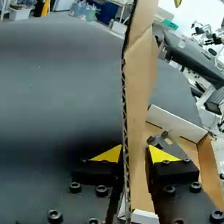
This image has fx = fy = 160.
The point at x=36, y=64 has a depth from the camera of 11.4 in.
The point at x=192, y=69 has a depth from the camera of 45.9 in.
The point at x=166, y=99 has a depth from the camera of 15.3 in.
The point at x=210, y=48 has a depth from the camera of 131.5 in.
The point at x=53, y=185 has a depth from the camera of 6.0 in.
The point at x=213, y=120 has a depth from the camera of 63.9 in.
